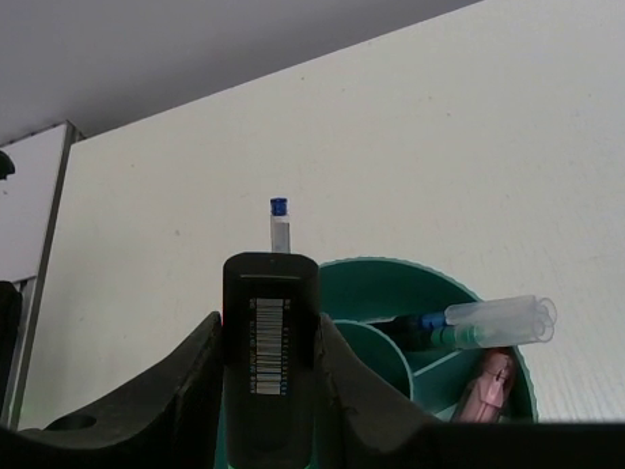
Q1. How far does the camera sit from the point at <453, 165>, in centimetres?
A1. I'd estimate 39.3 cm.

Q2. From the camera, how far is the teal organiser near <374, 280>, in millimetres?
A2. Roughly 271 mm from the viewpoint.

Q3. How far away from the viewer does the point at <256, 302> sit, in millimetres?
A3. Estimated at 130 mm.

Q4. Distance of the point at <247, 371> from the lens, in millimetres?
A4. About 139 mm from the camera.

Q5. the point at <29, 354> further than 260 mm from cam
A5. yes

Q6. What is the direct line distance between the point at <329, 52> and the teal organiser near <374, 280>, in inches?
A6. The distance is about 13.2 in.

